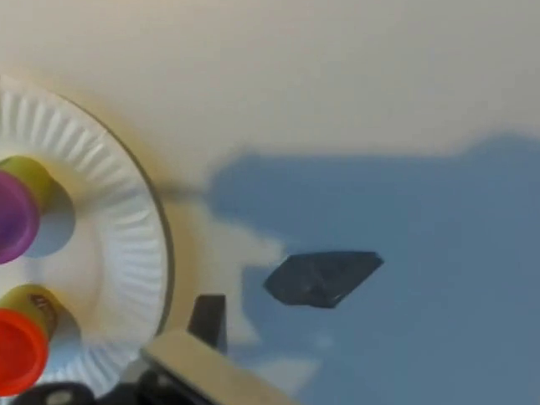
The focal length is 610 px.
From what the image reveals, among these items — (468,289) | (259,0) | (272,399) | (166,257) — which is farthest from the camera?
(468,289)

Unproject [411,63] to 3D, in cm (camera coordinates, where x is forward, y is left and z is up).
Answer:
(34.5, -7.9, 7.7)

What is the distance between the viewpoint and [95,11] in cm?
33.2

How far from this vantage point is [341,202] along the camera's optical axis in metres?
0.37

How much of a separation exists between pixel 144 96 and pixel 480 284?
0.24m

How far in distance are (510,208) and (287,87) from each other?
156 mm

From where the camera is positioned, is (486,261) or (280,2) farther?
(486,261)

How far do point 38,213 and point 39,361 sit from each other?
84 millimetres

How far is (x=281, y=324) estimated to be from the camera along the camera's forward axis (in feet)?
1.30

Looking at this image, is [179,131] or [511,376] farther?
[511,376]

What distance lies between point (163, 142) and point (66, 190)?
6.3 centimetres

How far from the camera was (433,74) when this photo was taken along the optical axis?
34.8 cm

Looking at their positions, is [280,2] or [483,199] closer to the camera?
[280,2]

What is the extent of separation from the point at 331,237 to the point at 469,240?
87 mm

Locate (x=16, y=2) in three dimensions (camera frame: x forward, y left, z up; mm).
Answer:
(329, 133, 104)

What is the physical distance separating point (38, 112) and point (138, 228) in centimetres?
8.2

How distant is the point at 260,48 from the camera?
340 millimetres

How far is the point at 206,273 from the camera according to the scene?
1.256 feet

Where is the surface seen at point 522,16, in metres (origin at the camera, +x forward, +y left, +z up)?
(0.339, -0.138, 0.101)

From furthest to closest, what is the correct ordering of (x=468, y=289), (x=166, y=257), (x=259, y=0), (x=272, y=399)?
1. (x=468, y=289)
2. (x=166, y=257)
3. (x=259, y=0)
4. (x=272, y=399)

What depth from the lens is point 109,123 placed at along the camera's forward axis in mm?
351

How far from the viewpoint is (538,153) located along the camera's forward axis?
364mm

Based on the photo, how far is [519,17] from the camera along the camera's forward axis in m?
0.34
